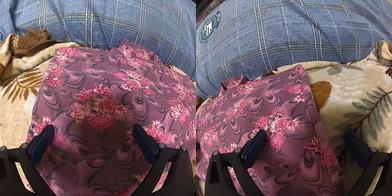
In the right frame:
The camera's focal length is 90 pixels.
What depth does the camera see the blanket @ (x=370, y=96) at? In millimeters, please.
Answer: 121mm
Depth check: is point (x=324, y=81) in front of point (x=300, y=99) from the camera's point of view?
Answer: no
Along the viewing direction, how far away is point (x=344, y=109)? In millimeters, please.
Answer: 122mm
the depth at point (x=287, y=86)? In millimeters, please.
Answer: 182mm
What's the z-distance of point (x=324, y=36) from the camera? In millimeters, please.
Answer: 218mm
